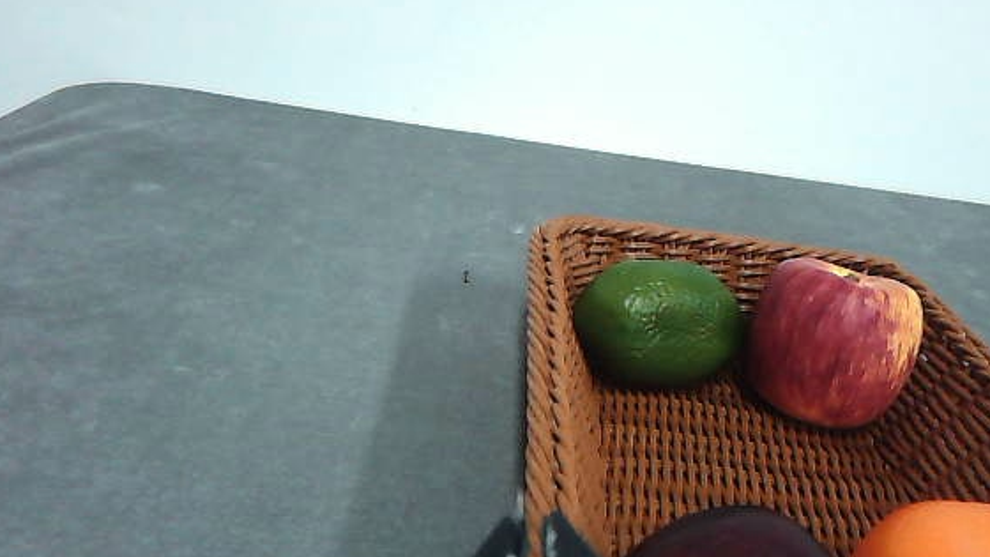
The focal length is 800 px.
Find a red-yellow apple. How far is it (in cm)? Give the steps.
Pixel: (838, 329)
Opposite edges: (812, 421), (852, 271)
Span in the image = sqrt((852 - 812)^2 + (421 - 271)^2) = 155 px
Real span: about 6.7 cm
Depth = focal length * real span / span in the image = 800 * 6.7 / 155 = 34.6 cm
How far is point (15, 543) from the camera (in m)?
0.26
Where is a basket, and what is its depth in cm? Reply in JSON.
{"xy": [626, 460], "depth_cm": 32.6}
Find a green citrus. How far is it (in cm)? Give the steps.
Pixel: (656, 324)
Opposite edges: (657, 260), (657, 386)
Span in the image = 386 - 260 = 126 px
Real span: about 5.7 cm
Depth = focal length * real span / span in the image = 800 * 5.7 / 126 = 36.2 cm
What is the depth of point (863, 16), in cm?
67.4
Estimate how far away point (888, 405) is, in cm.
34.8
